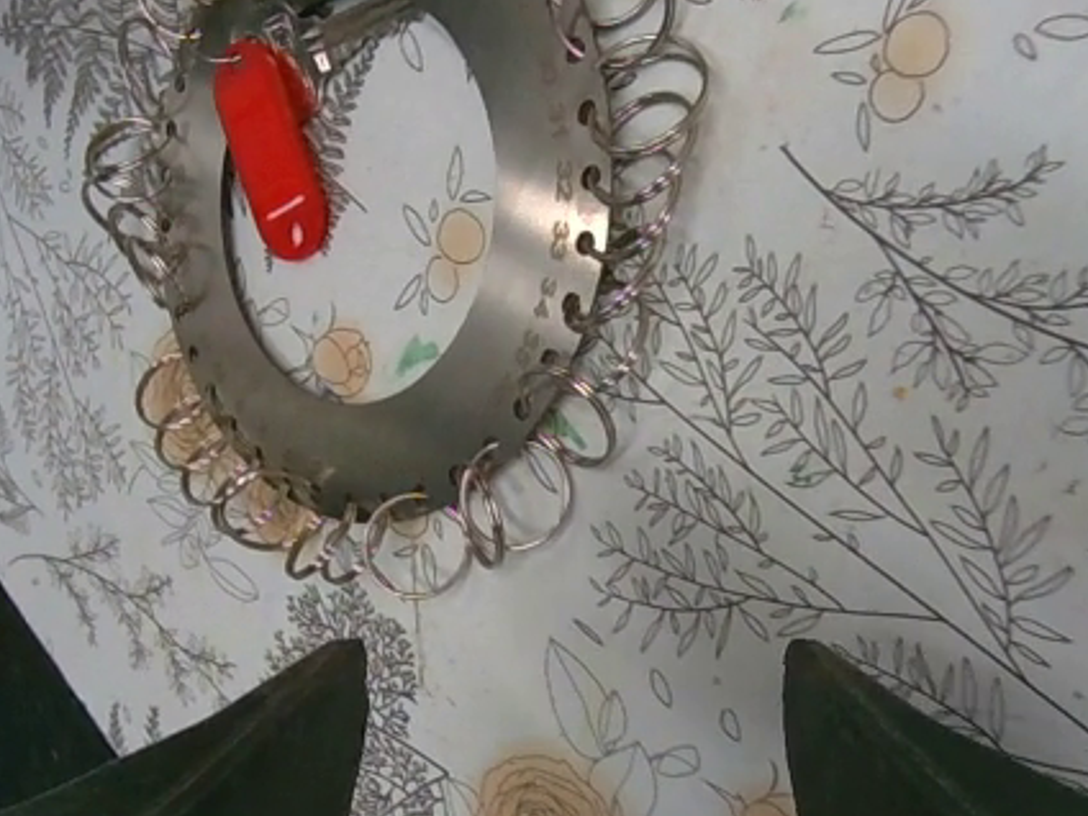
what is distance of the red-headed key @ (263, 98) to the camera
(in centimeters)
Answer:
The red-headed key @ (263, 98) sits 22.5cm from the camera.
